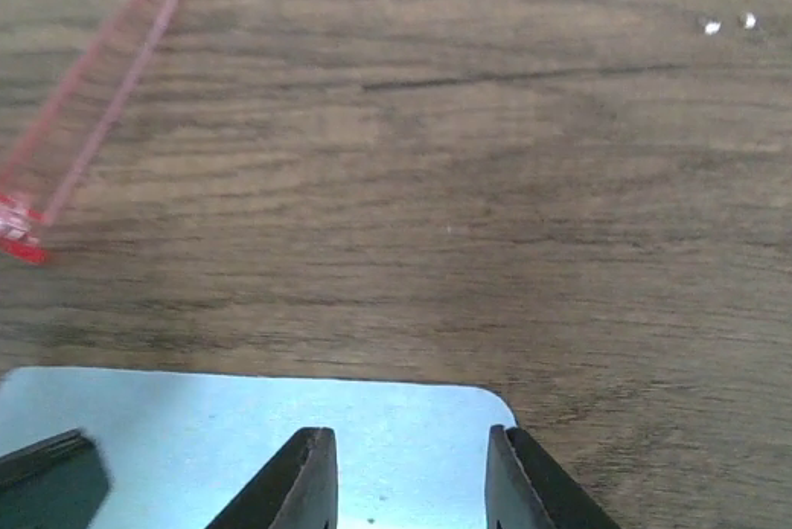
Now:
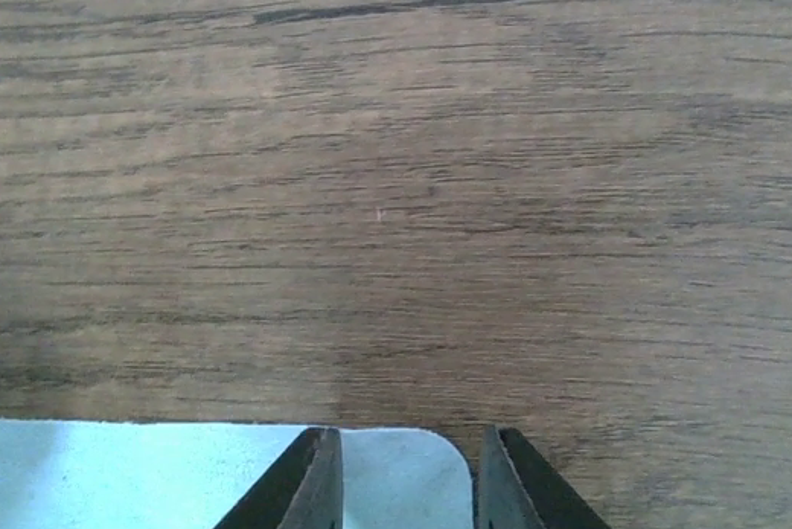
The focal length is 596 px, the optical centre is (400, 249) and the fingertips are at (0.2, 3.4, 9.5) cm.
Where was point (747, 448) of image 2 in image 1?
[723, 406]
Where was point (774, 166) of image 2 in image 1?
[741, 197]
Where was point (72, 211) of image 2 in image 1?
[224, 222]
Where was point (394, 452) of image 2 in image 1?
[456, 404]
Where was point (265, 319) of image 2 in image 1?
[363, 302]
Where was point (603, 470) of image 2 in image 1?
[614, 420]
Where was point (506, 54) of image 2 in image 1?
[543, 115]
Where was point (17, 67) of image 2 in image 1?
[189, 120]
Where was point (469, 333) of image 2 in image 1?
[514, 315]
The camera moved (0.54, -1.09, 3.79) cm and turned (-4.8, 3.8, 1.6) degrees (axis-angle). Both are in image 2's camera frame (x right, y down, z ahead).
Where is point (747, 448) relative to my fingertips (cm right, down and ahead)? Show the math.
Match in image 1: (723, 406)
Lens distortion: small
Without the rotation = (723, 406) rotated by (4.8, -3.8, -1.6) degrees = (672, 341)
Shift in y = 341 - 448 = -107 px
Pixels from centre = 341 - 249 = 92 px
Depth = (focal length · move down - pixels from centre · move ahead) / shift = (596 · (-1.09) - 92 · 3.79) / (-107) = (-649.64 - 348.68) / (-107) = -998.32 / (-107) = 9.3 cm
Right of the camera = (x - centre x) · depth / focal length = (747 - 400) · 9.3 / 596 = 5.4 cm
Down from the camera = (y - centre y) · depth / focal length = (448 - 249) · 9.3 / 596 = 3.1 cm
Offset = (right, down, depth) - fingertips = (5.4, 3.1, 9.3) - (0.2, 3.4, 9.5) = (5.2, -0.3, -0.2) cm
If I closed now, would that point be between the fingertips? no
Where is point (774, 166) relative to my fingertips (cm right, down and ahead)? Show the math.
Match in image 1: (741, 197)
Lens distortion: small
Without the rotation = (741, 197) rotated by (4.8, -3.8, -1.6) degrees = (692, 140)
Shift in x = 692 - 774 = -82 px
Pixels from centre = 692 - 400 = 292 px
Depth = (focal length · move right - pixels from centre · move ahead) / shift = (596 · 0.54 - 292 · 3.79) / (-82) = (321.84 - 1106.68) / (-82) = -784.84 / (-82) = 9.6 cm
Right of the camera = (x - centre x) · depth / focal length = (774 - 400) · 9.6 / 596 = 6.0 cm
Down from the camera = (y - centre y) · depth / focal length = (166 - 249) · 9.6 / 596 = -1.3 cm
Offset = (right, down, depth) - fingertips = (6.0, -1.3, 9.6) - (0.2, 3.4, 9.5) = (5.8, -4.7, 0.1) cm
If I closed now, would that point be between the fingertips? no
